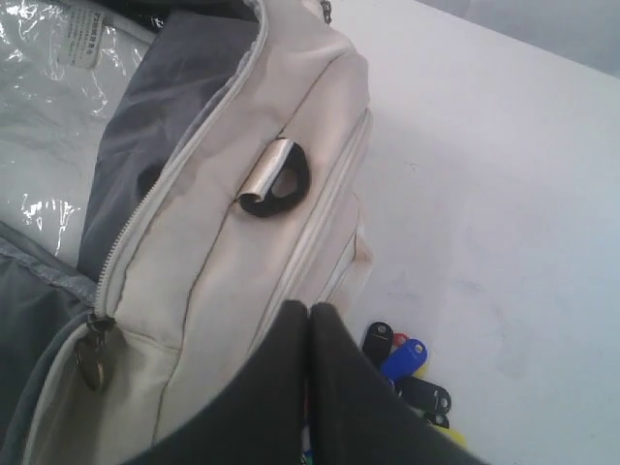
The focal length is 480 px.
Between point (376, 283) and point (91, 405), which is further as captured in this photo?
point (376, 283)

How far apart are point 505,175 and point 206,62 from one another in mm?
343

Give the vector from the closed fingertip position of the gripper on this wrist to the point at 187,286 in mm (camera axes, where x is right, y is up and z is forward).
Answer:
(-55, -2, 97)

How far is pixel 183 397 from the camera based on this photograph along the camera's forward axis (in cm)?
21.4

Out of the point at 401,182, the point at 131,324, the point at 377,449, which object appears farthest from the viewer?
the point at 401,182

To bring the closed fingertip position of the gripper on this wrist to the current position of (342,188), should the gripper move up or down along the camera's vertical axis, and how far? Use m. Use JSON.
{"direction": "up", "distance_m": 0.045}

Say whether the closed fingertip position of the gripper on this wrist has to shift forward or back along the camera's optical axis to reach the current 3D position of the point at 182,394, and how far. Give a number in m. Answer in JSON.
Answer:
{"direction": "forward", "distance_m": 0.093}

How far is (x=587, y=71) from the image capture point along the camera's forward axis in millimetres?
596

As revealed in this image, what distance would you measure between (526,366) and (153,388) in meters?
0.328

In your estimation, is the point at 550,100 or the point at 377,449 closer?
the point at 377,449

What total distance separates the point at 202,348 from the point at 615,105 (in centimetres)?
58.1

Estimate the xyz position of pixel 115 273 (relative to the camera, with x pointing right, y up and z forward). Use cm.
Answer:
(-8.4, -2.7, 21.0)

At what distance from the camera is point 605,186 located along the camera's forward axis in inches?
20.20

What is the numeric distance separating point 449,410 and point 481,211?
0.194 m

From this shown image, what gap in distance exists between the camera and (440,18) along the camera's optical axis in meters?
0.608

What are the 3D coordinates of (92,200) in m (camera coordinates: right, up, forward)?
(-0.131, 0.007, 0.292)

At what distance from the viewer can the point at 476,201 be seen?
19.05 inches

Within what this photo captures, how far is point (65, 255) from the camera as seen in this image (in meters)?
0.346

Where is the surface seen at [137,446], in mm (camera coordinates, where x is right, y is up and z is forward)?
(-80, -110, 225)

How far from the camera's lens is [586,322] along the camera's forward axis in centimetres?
43.7

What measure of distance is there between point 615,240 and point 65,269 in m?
0.491

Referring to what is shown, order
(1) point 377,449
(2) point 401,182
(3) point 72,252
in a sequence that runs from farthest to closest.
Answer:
(2) point 401,182, (3) point 72,252, (1) point 377,449

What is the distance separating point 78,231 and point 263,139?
0.586 ft

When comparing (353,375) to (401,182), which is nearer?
(353,375)

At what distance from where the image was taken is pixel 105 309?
20.9 cm

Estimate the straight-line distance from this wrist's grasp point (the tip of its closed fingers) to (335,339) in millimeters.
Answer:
26

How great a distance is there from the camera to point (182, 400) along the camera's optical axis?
0.705 feet
